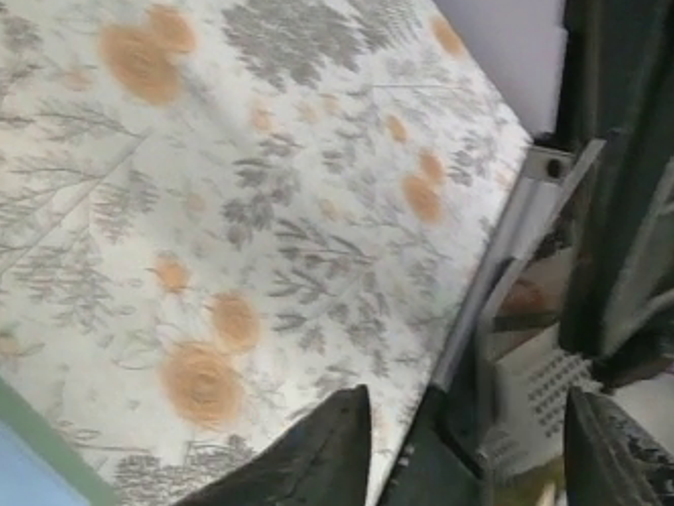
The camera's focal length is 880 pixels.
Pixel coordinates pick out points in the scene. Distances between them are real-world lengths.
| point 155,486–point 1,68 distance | 19 centimeters |
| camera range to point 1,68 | 41 centimeters |
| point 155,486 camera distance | 36 centimeters |
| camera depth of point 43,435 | 33 centimeters |
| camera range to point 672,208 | 19 centimeters |
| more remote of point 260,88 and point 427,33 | point 427,33 |
